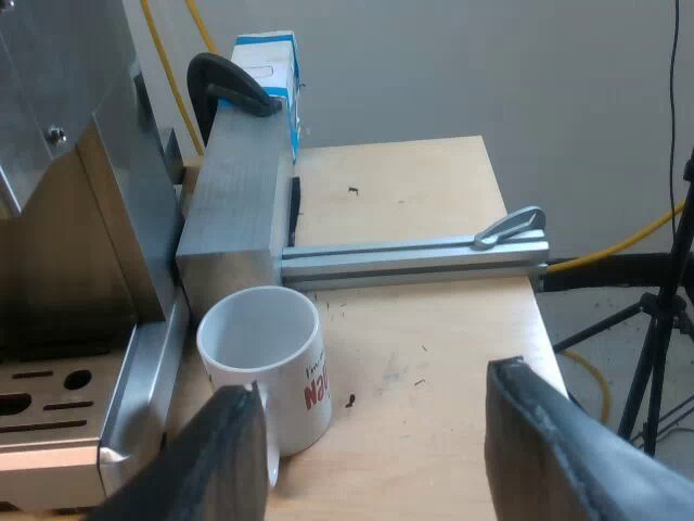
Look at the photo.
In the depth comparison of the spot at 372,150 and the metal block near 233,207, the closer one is the metal block near 233,207.
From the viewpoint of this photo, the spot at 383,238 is 26.3 inches away.
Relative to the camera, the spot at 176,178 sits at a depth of 29.2 inches.
